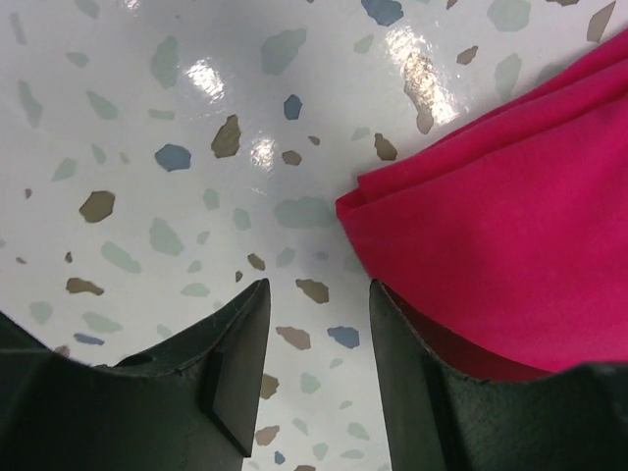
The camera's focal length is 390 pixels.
Operator: Let me know the depth of the point at (183, 185). Answer in inches.
Robot: 6.8 inches.
Operator: Taking the point at (418, 380) as the reference, how far behind it is the point at (262, 328) in depth in inches?
Robot: 2.1 inches.
Operator: Estimate depth: the point at (483, 331). Answer in inches.
Robot: 6.2 inches.
Operator: How far do you reckon the point at (481, 362) is from the point at (418, 380) in inches?
Robot: 0.5 inches.
Operator: How far does the point at (481, 362) lie from the point of view of this shot in inches?
Robot: 2.8 inches.
Operator: Find the distance between the point at (183, 185) and the point at (262, 328). Answer in inches.
Robot: 3.2 inches.
Operator: Depth estimate for the point at (608, 42), please. Answer in inches.
Robot: 5.5 inches.
